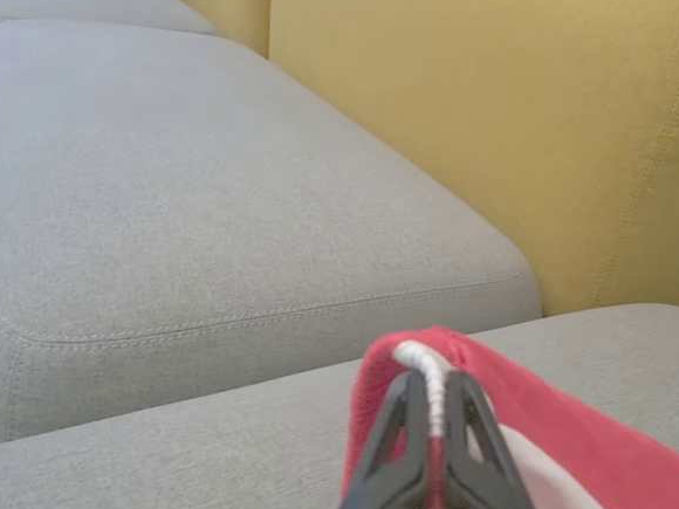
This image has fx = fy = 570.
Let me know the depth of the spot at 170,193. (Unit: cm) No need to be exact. 60 cm
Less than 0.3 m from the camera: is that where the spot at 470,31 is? No
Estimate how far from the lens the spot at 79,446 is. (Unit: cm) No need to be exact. 30 cm
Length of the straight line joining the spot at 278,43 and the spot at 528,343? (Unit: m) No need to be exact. 1.19 m
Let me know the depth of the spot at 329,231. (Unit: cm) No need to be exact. 59 cm
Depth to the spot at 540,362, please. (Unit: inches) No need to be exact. 16 in
